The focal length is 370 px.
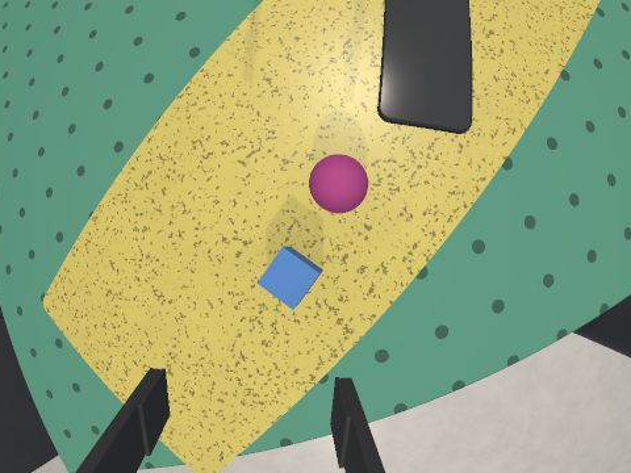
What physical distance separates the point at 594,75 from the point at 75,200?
49.0 centimetres

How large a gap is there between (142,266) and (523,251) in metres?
0.304

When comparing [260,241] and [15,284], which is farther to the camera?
[15,284]

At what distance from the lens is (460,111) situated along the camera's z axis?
249 mm

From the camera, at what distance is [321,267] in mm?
266

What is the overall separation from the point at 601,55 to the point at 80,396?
596mm

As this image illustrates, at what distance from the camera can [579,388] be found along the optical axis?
0.817m

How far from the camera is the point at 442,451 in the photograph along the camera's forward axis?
0.857m

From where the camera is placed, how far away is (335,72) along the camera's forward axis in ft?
0.876

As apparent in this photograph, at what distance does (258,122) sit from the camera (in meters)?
0.273

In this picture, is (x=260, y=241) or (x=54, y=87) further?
(x=54, y=87)

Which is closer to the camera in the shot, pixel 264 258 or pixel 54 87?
pixel 264 258

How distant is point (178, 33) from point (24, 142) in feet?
0.684

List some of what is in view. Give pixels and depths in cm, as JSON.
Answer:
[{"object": "block", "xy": [289, 276], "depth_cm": 23.9}, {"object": "ball", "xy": [338, 183], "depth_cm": 22.6}, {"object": "phone", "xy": [426, 65], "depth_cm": 25.2}]

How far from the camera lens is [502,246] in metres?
0.253

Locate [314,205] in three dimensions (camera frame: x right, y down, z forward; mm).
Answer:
(0, -22, 268)

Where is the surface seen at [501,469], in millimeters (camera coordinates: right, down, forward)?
(560, 669, 835)

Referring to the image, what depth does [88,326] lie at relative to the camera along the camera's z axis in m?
0.287
